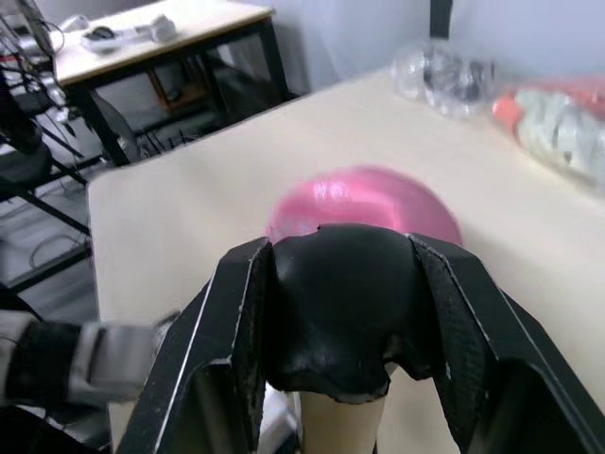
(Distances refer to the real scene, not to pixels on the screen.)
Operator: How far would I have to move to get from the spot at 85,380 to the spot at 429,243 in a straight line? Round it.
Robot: around 31 centimetres
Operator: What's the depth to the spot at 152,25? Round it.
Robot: around 132 centimetres
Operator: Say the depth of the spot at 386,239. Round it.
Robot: around 9 centimetres
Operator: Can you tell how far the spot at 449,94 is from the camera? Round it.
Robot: around 66 centimetres
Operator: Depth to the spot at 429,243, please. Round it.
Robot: around 9 centimetres
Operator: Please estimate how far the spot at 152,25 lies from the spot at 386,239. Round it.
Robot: around 154 centimetres
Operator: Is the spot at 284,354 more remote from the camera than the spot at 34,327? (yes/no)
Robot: no
